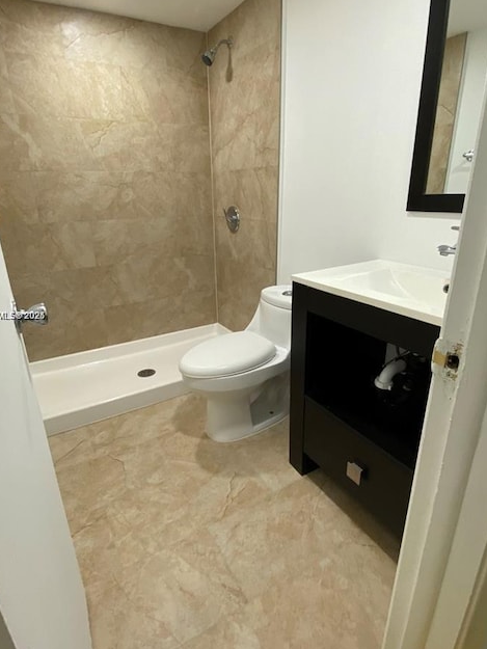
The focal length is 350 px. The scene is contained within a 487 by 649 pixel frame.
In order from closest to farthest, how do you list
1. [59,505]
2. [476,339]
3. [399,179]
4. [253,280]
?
[476,339], [59,505], [399,179], [253,280]

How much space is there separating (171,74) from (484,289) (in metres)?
2.50

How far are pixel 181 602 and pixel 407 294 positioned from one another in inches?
50.0

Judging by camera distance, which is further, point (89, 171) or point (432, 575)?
point (89, 171)

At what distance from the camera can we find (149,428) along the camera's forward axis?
6.25 feet

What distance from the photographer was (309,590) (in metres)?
1.13

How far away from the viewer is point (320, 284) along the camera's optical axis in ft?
3.84

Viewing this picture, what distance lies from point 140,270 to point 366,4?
1.89 m

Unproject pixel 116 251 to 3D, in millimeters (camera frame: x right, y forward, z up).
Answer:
(-865, 2386, 500)

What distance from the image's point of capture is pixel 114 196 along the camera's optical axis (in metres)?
2.28

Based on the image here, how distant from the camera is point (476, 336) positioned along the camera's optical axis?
0.46 meters

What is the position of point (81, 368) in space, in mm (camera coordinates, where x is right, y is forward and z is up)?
(-1115, 2426, -294)

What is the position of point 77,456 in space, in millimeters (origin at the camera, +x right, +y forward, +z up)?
(-802, 1713, -631)

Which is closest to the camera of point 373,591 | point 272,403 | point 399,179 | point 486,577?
point 486,577

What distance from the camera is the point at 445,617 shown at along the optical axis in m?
0.62

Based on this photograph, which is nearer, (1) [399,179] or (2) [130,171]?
(1) [399,179]

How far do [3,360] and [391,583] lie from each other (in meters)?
1.29

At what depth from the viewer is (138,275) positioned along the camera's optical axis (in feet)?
8.24

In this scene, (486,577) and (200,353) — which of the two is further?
(200,353)

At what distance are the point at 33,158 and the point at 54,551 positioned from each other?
2115 mm

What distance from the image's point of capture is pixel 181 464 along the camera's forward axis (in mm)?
1645

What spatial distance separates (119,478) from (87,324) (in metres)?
1.22

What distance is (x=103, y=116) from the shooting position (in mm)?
2118
